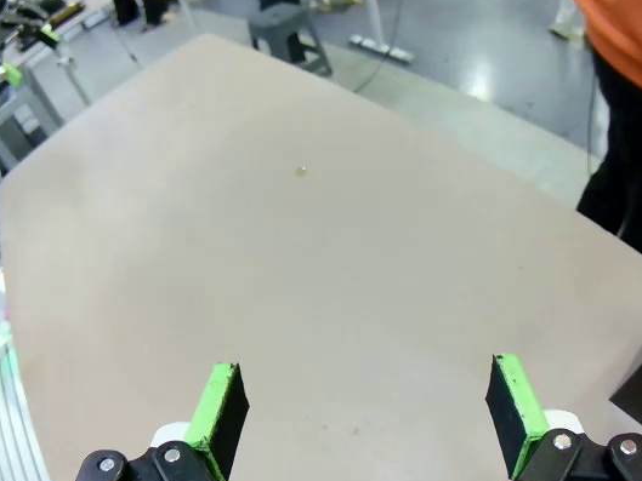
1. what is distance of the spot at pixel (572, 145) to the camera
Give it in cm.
167.5 centimeters.
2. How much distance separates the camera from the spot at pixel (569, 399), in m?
0.298 meters.
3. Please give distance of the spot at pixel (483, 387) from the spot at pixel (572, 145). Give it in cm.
173.5 centimeters.
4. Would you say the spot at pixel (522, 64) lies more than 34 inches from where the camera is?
Yes.
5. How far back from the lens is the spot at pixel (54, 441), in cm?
39.0 centimeters.
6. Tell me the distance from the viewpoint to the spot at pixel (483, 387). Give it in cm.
32.7 centimeters.
